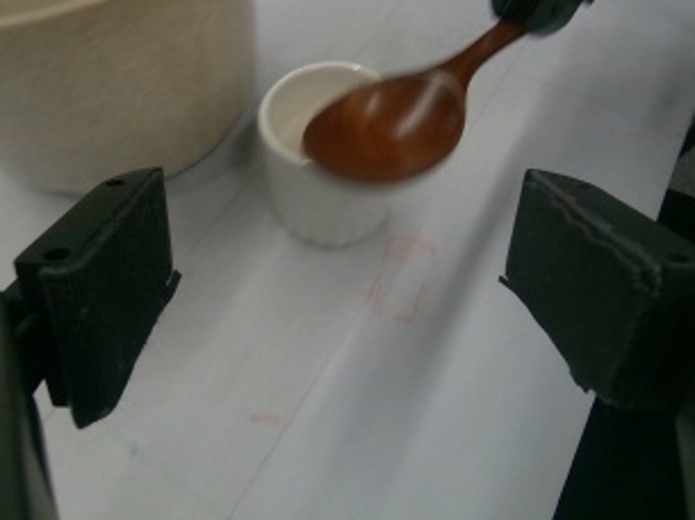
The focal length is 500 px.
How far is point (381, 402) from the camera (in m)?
0.219
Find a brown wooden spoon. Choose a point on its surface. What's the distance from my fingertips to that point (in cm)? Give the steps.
Where the fingertips would meet: pixel (329, 225), depth ≈ 10.8 cm
Brown wooden spoon: pixel (386, 131), depth ≈ 17.0 cm
Forward = object depth − fingertip depth = 17.0 − 10.8 = 6.2 cm
Right of the fingertips ≈ 2.2 cm
Down from the fingertips ≈ -3.5 cm
Total distance = √(forward² + right² + down²) = √(6.2² + 2.2² + (-3.5)²) = 7.5 cm
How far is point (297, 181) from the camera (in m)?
0.211
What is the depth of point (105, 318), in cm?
8.2
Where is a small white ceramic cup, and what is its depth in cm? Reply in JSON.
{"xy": [333, 208], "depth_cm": 22.3}
